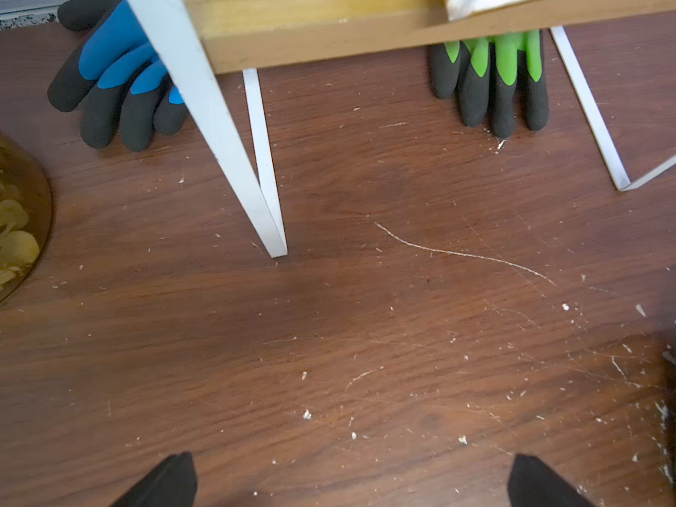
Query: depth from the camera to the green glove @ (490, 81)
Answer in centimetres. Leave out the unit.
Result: 28.0
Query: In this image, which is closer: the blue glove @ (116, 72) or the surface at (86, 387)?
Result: surface at (86, 387)
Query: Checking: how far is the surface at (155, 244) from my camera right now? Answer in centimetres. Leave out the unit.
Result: 24.7
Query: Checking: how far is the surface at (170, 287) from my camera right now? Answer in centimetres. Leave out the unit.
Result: 23.8
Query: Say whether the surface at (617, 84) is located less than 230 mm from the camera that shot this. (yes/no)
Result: No
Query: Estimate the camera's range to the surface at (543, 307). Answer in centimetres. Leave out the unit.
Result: 24.1
